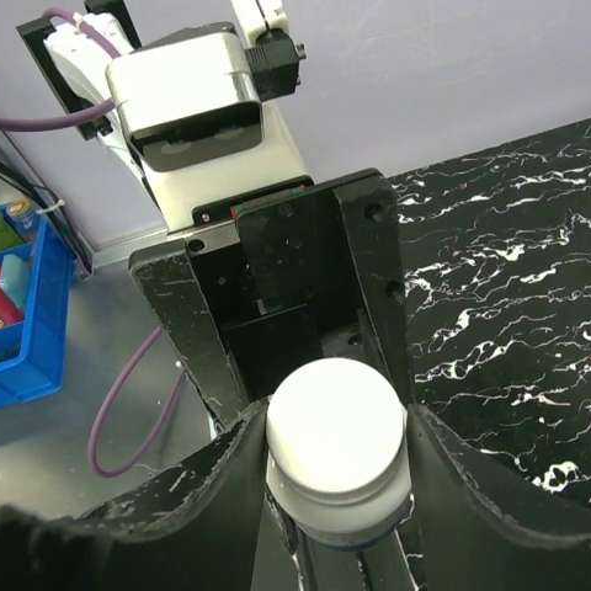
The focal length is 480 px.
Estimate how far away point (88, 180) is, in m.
0.666
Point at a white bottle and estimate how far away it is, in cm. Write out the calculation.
Pixel: (336, 418)
Edge pixels: (269, 456), (407, 452)
Span in pixels = sqrt((407 - 269)^2 + (456 - 452)^2) = 138 px
Actual span ≈ 4.0 cm
Depth = focal length * actual span / span in pixels = 480 * 4.0 / 138 = 13.9 cm
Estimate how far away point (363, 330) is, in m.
0.218
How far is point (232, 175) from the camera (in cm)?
19.2
